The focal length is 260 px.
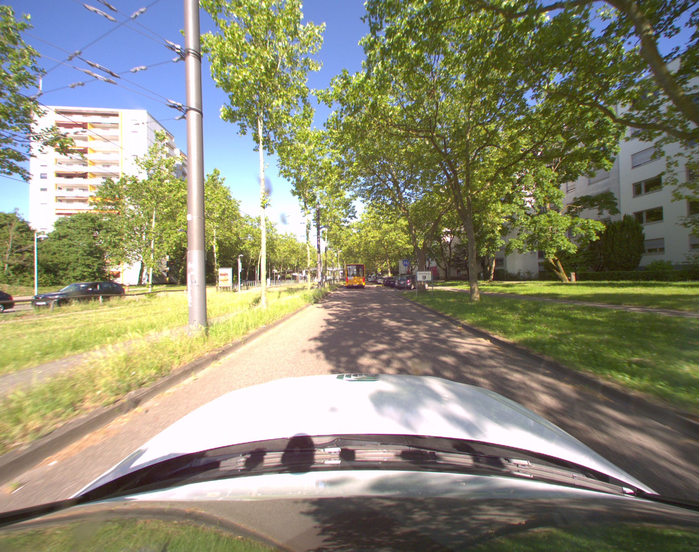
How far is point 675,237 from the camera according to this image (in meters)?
22.1

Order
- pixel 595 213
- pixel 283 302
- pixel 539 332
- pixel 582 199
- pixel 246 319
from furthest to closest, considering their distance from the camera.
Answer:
pixel 595 213 > pixel 582 199 > pixel 283 302 > pixel 246 319 > pixel 539 332

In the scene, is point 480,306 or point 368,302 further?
point 368,302

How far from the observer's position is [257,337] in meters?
6.59

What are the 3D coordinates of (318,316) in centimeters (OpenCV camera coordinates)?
(-138, 157, 995)

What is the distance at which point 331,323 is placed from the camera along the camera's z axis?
850 cm

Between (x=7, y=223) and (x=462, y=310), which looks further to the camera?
(x=7, y=223)

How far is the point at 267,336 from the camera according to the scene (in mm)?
6547

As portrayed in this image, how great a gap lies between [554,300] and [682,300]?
12.9ft

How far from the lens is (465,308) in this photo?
9171 mm

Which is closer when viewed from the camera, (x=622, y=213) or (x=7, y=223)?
(x=622, y=213)

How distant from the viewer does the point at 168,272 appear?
5955cm

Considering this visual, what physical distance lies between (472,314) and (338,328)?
403 centimetres

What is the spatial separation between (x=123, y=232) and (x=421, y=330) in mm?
54728

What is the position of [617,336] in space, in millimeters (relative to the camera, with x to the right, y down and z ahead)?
(5492, 1277, 5453)

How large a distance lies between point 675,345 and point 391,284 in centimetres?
2919

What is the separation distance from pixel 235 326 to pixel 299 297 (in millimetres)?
7571

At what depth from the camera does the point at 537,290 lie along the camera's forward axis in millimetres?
16660

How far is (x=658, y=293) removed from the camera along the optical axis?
39.0ft

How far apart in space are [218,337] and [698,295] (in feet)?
56.9

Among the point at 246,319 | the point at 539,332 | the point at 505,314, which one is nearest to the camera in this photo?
the point at 539,332

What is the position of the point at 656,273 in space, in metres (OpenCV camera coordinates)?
(22.41, -0.10, 19.38)

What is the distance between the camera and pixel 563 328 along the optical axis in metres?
6.27
